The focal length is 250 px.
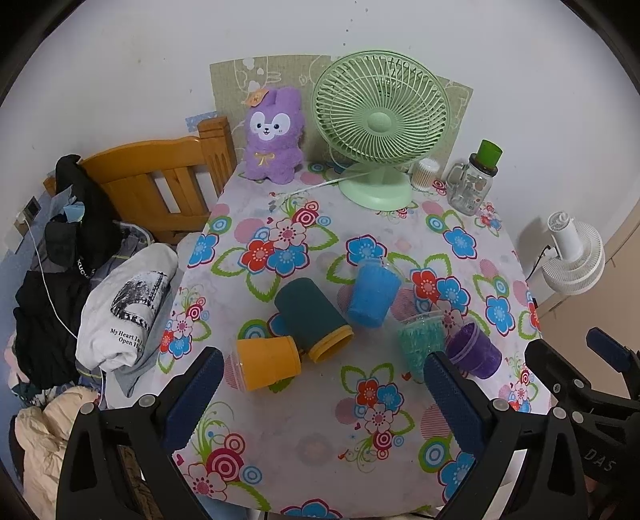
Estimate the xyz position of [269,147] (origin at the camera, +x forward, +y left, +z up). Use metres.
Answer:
(0.458, 0.111, 0.276)

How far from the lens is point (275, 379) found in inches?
10.96

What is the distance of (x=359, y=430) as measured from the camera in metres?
0.280

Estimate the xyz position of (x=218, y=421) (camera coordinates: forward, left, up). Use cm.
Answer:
(27.5, 14.3, -19.6)

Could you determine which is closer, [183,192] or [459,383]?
[459,383]

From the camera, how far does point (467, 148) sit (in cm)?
49.5

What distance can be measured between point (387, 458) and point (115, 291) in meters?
0.670

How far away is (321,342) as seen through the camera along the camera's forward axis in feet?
0.954

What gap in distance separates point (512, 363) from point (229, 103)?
808 mm

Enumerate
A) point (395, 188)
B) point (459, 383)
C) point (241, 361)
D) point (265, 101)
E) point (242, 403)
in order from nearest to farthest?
point (459, 383) → point (241, 361) → point (242, 403) → point (265, 101) → point (395, 188)

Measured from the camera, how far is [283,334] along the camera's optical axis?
350 mm

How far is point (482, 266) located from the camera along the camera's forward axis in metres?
0.433

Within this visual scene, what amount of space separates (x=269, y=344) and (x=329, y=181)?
39.8cm

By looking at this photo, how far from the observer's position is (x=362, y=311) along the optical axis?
0.326 metres

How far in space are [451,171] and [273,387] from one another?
0.650 meters

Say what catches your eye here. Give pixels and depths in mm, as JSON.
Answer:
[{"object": "green lid", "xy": [489, 155], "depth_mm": 380}, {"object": "green desk fan", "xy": [380, 119], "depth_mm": 294}, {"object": "purple cup", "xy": [473, 356], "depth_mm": 278}, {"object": "blue cup", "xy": [373, 292], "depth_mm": 330}, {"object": "turquoise cup", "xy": [421, 346], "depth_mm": 290}, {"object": "floral tablecloth", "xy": [304, 431], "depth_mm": 277}]

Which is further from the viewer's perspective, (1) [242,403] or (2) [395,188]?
(2) [395,188]

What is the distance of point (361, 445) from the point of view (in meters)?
0.268
